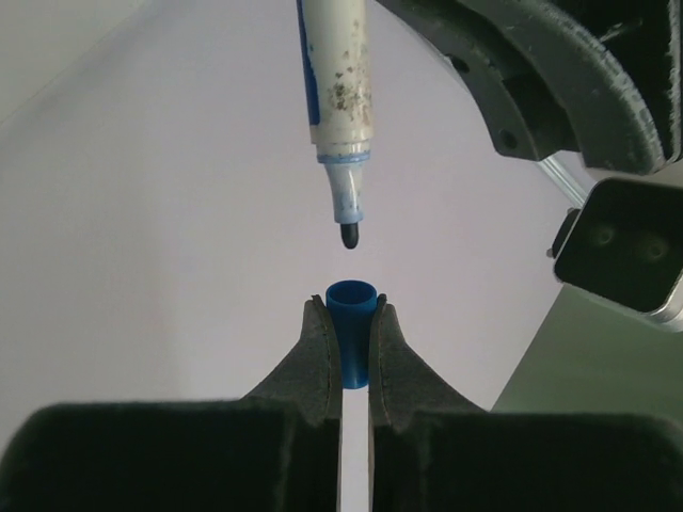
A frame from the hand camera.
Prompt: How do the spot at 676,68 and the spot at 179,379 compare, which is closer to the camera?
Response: spot at 676,68

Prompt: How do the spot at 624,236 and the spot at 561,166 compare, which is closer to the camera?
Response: spot at 624,236

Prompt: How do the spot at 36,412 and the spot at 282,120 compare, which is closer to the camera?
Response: spot at 36,412

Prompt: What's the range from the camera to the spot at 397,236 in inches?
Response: 34.7

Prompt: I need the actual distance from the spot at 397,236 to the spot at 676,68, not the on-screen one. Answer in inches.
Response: 30.5

